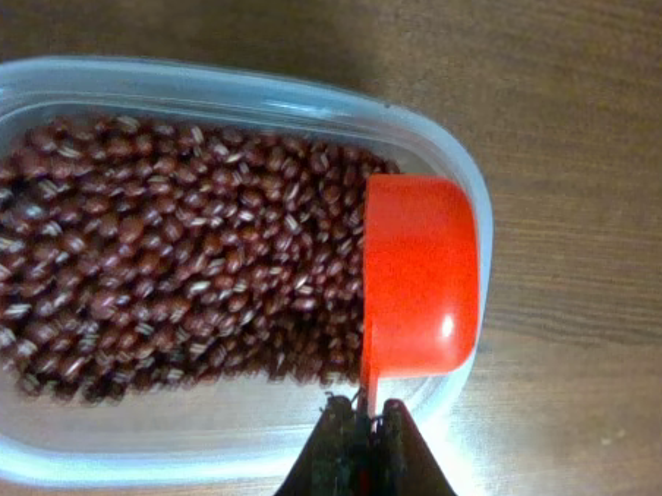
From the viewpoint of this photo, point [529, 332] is 25.1 centimetres away.
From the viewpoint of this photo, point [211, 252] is 15.8 centimetres away.
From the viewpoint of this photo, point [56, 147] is 14.0 centimetres away.
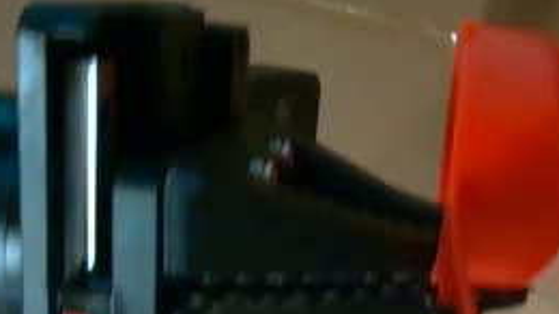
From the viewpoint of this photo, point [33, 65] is 13.0 centimetres away.
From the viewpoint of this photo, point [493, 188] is 13.6 centimetres away.
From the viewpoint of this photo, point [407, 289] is 14.1 centimetres away.
